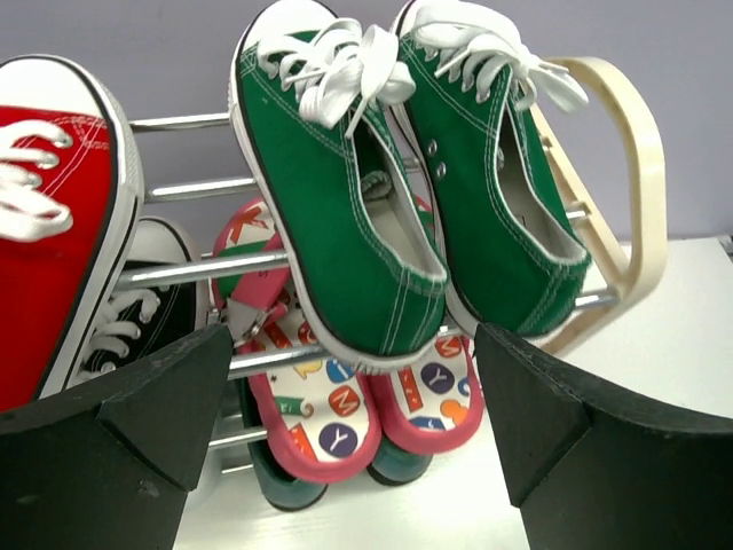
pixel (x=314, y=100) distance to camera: 7 in
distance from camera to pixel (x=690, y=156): 23 in
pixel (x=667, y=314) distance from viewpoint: 26 in
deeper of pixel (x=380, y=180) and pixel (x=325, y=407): Pixel (x=325, y=407)
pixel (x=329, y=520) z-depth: 19 in
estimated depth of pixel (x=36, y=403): 3 in
